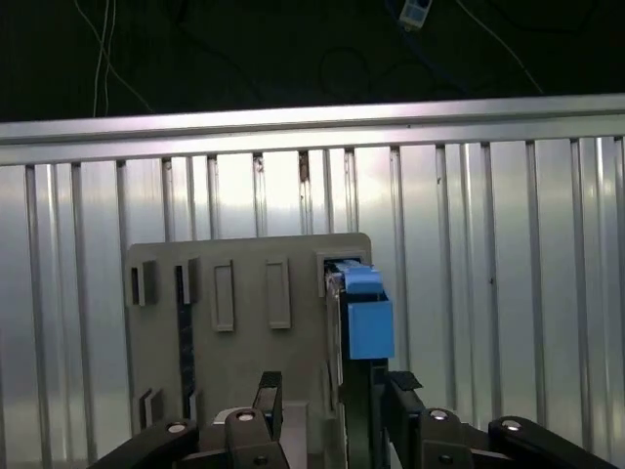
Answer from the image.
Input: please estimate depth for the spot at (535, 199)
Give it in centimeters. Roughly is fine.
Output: 34 centimeters.
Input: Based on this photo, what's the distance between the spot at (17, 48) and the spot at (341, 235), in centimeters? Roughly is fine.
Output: 137 centimeters.
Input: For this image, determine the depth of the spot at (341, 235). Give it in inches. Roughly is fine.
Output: 13 inches.
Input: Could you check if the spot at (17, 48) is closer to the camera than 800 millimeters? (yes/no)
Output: No.
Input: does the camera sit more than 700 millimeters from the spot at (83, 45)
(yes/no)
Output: Yes.
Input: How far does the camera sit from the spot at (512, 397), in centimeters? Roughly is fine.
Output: 34 centimeters.
